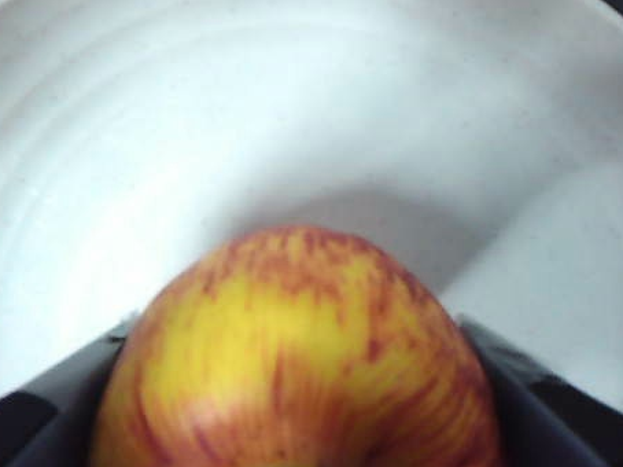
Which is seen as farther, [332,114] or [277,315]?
[332,114]

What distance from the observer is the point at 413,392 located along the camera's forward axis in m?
0.083

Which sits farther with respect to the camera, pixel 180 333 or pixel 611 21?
pixel 611 21

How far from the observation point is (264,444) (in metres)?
0.079

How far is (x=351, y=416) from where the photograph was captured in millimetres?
81

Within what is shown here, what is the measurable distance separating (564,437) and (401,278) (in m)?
0.032

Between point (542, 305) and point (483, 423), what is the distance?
0.059 metres

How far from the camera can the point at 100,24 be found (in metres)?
0.119

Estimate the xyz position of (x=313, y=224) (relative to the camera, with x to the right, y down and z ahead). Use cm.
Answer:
(0.0, -0.2, 14.1)

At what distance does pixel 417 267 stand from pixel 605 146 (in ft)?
0.151

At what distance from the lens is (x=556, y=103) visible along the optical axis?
0.126 m

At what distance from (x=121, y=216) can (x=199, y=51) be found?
0.041m

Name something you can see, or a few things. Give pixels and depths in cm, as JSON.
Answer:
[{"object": "apple", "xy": [295, 438], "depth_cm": 7.9}, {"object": "plate", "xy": [125, 94], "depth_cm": 13.0}]

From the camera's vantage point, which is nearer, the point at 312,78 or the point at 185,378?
the point at 185,378

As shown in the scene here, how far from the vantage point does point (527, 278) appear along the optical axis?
14.1 centimetres

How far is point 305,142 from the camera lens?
0.460 ft

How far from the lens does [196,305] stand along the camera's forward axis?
0.289 ft

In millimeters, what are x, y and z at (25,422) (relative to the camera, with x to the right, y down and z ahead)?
(-40, 26, 87)
